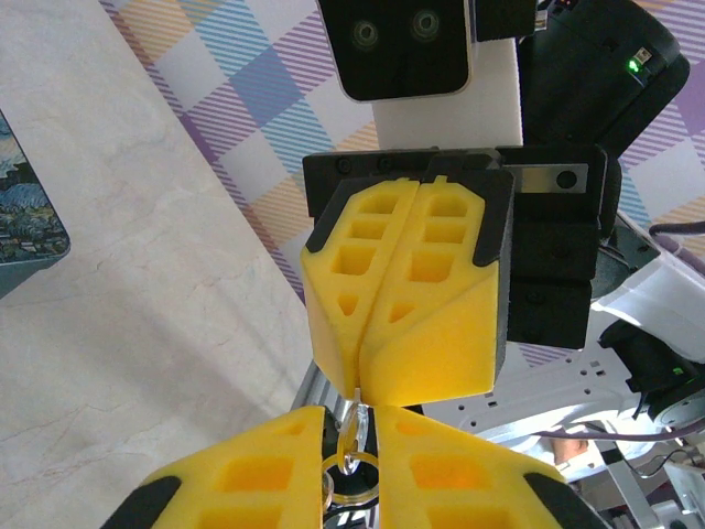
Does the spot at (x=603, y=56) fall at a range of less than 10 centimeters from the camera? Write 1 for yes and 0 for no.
0

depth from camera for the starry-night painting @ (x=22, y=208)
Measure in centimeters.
24.1 centimeters

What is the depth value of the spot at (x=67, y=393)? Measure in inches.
11.4 inches

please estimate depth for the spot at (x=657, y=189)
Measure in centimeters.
62.6 centimeters

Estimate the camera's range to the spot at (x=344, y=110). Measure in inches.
26.3 inches

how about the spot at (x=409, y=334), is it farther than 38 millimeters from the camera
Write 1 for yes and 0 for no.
1

